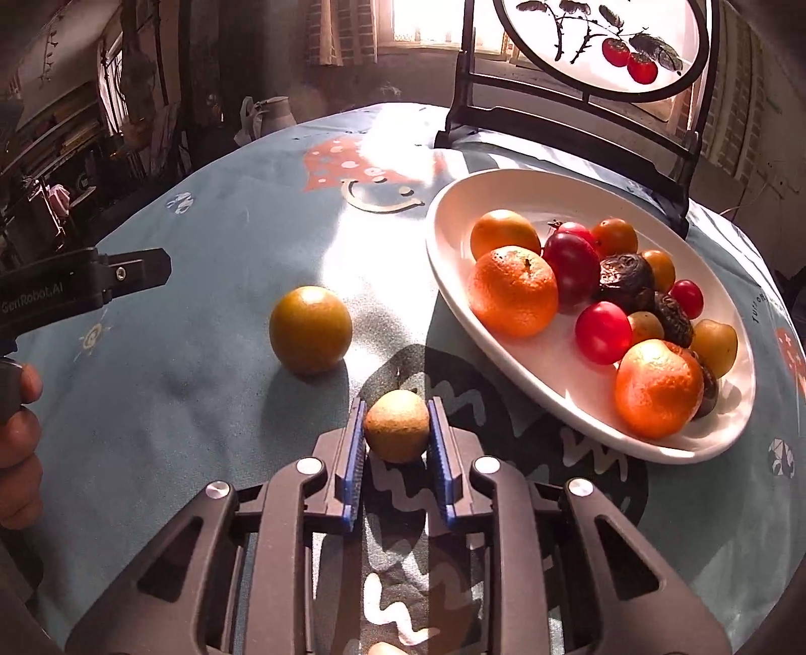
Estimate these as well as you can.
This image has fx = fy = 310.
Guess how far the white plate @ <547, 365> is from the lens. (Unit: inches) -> 5.3 in
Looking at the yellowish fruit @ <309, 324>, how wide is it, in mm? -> 37 mm
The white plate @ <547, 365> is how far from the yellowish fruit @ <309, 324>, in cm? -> 11.0 cm
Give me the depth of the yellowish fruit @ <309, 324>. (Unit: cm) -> 12.5 cm
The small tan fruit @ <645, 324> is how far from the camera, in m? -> 0.124 m
